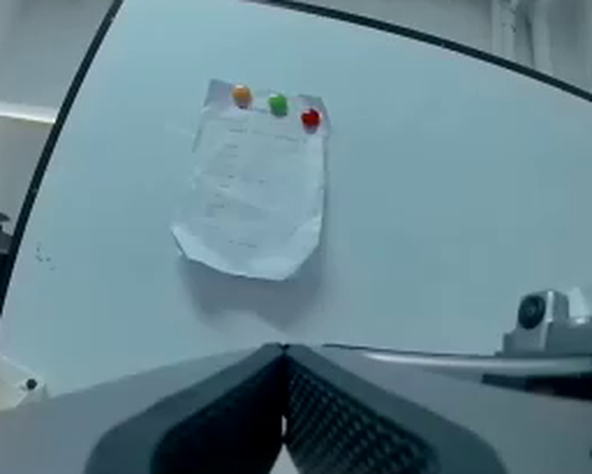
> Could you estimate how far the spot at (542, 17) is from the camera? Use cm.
The distance between the lens and the spot at (542, 17) is 128.4 centimeters.
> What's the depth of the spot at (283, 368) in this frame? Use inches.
The camera sees the spot at (283, 368) at a depth of 4.3 inches.
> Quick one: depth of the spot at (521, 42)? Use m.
From the viewpoint of this photo, the spot at (521, 42) is 1.361 meters away.
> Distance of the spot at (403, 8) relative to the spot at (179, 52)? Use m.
From the spot at (179, 52) to the spot at (403, 8) it is 1.503 meters.
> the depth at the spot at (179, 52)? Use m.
Along the camera's viewing axis, the spot at (179, 52) is 0.500 meters out.
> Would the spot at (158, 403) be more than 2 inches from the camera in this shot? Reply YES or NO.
YES
